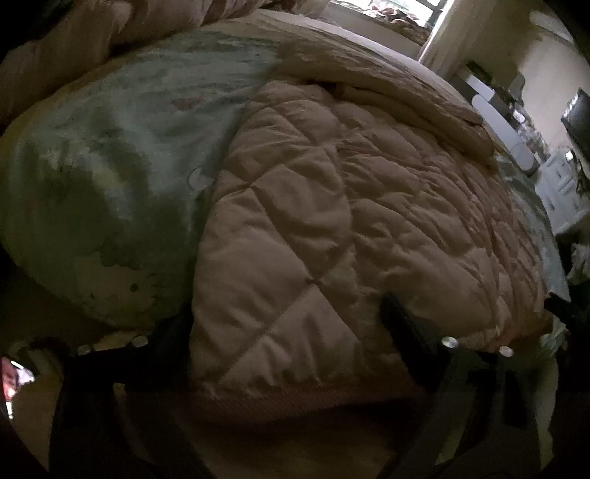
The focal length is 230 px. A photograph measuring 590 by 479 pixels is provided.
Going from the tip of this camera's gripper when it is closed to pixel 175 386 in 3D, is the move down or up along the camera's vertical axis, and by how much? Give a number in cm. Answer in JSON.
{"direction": "down", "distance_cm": 2.2}

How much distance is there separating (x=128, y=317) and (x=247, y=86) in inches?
12.39

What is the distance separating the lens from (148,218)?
130 millimetres

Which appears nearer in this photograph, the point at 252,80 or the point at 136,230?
the point at 136,230

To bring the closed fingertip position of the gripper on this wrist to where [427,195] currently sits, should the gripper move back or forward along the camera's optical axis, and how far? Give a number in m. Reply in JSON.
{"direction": "forward", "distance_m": 0.030}

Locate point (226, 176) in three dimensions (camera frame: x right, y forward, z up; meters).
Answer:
(-0.044, 0.137, 0.037)

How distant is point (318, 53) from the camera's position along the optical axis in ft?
0.90

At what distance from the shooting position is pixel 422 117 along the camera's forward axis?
11.07 inches

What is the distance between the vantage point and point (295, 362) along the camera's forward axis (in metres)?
0.08

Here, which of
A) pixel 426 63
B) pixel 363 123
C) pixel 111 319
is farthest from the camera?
pixel 426 63

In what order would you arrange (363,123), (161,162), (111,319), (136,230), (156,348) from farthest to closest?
1. (363,123)
2. (161,162)
3. (136,230)
4. (111,319)
5. (156,348)

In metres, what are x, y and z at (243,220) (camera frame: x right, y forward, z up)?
(-0.027, 0.116, 0.007)

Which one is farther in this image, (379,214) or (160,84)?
(160,84)

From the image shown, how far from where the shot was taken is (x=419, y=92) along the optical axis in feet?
1.01

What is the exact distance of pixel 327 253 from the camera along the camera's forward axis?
0.11 meters

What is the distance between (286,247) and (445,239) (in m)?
0.11

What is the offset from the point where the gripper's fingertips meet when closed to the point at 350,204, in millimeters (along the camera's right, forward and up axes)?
(33, 5, 53)

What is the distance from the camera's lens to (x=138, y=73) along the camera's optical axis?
257mm

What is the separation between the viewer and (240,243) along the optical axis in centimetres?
10.7

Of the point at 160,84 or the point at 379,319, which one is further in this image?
the point at 160,84

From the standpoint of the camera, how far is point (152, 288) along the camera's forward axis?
113mm

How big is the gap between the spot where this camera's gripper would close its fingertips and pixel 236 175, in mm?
81

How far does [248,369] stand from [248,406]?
1.5cm

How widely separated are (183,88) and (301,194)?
0.878 feet

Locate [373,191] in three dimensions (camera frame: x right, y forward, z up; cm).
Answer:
(5.4, 14.8, 3.0)

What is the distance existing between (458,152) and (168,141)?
42.2cm

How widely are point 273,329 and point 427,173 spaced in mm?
191
